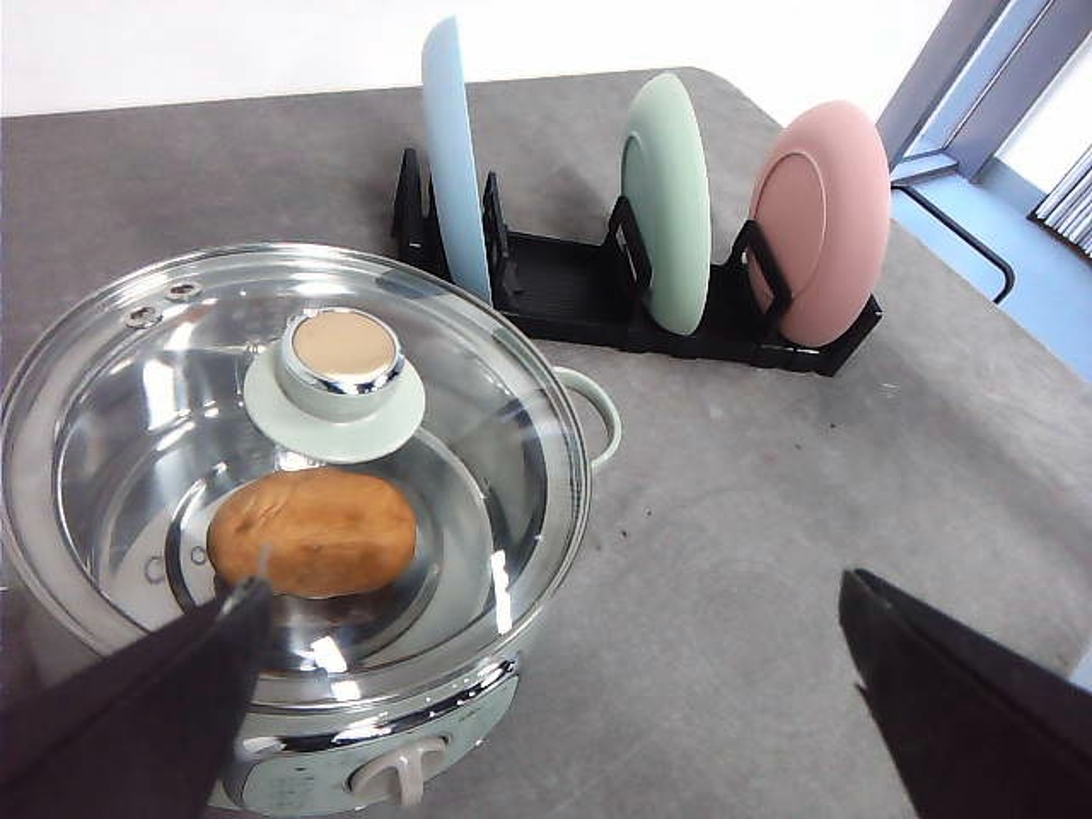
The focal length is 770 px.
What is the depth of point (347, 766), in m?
0.290
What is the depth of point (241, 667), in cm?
10.7
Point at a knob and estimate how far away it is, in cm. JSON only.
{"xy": [396, 775], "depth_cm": 30.1}
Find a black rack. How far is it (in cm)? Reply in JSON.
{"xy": [563, 290], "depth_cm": 67.6}
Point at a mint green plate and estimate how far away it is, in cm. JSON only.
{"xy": [666, 180], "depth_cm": 52.4}
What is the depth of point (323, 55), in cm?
75.4
